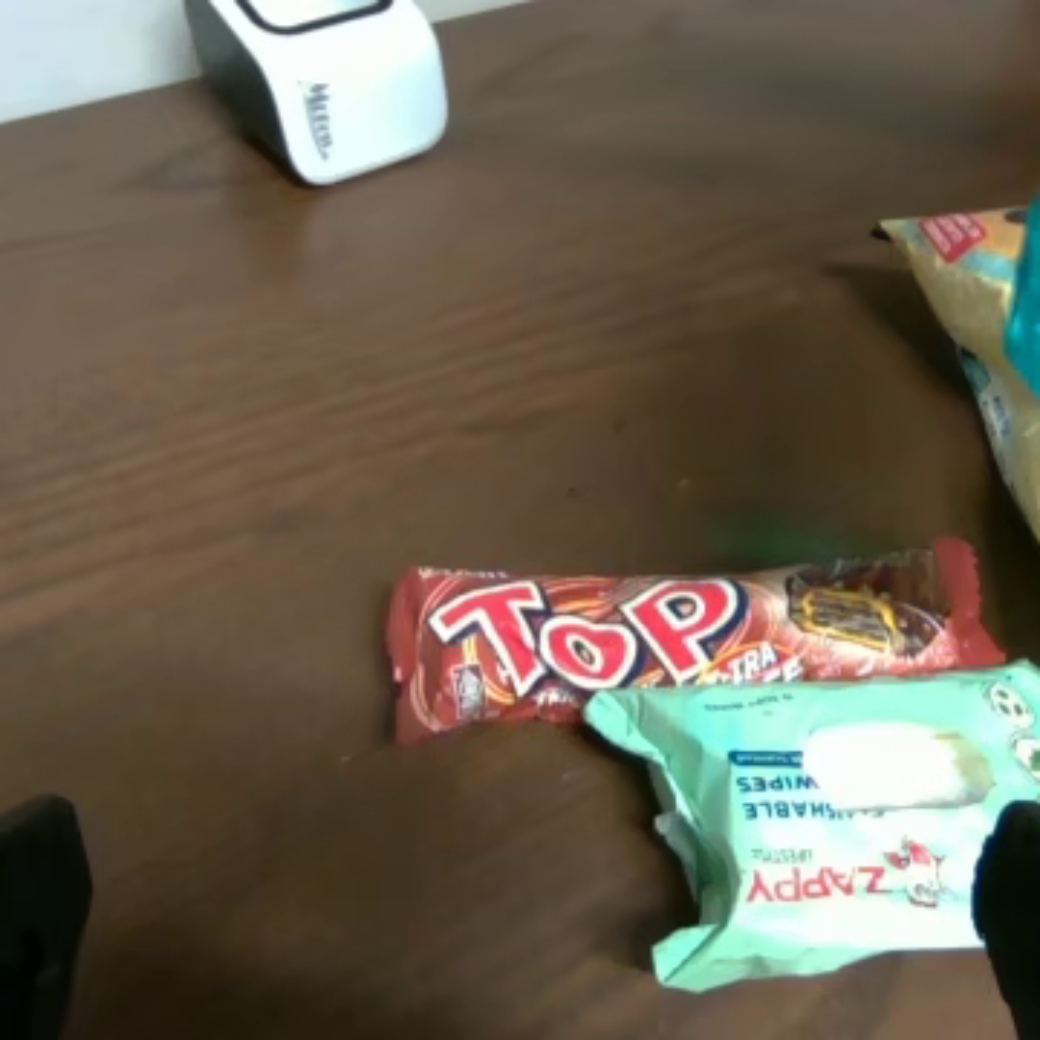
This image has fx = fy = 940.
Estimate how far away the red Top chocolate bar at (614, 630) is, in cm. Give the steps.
Real size ≈ 17.1 cm
Edges: (391, 658), (978, 585)
Size in the image = √((978 − 391)² + (658 − 585)²) = 592 px
Distance from the camera = focal length × real size / size in the image = 940 × 17.1 / 592 = 27.2 cm
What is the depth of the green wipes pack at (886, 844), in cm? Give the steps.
Real size ≈ 5.9 cm
Edges: (863, 682), (902, 948)
Size in the image = √((902 − 863)² + (948 − 682)²) = 269 px
Distance from the camera = focal length × real size / size in the image = 940 × 5.9 / 269 = 20.6 cm
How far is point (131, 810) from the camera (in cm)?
23.8
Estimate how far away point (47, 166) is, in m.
0.456
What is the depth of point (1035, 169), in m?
0.475
